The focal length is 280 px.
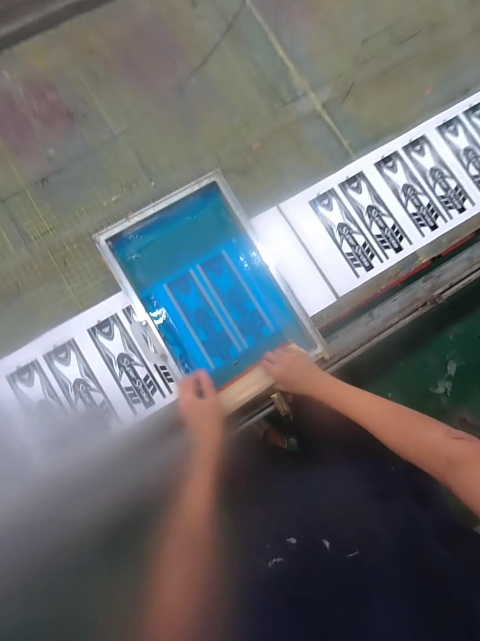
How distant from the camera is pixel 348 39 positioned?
0.934 m

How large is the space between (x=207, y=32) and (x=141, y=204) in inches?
23.47

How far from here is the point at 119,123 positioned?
85.3 centimetres

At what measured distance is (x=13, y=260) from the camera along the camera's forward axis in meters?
0.803

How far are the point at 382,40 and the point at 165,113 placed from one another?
0.748 meters

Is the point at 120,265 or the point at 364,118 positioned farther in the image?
the point at 364,118

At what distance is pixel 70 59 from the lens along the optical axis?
87.1 centimetres

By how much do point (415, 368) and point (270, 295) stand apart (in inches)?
57.86

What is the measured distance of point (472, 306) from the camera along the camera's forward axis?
1.757 meters

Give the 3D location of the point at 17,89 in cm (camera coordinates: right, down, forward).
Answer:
(-68.2, -70.9, 85.1)

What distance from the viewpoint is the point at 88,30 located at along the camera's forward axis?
34.96 inches

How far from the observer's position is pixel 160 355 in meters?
0.732

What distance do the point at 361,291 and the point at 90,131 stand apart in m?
0.956

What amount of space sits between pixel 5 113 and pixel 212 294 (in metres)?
0.835

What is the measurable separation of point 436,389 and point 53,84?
7.445 feet

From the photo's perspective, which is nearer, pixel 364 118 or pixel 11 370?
pixel 11 370

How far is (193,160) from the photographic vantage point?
847 millimetres

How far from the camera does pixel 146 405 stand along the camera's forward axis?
2.489 feet

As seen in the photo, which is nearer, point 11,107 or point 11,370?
point 11,370

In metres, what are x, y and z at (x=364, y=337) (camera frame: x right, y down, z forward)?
(0.366, 0.050, 0.815)

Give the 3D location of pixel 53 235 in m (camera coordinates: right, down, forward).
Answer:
(-0.547, -0.250, 0.813)
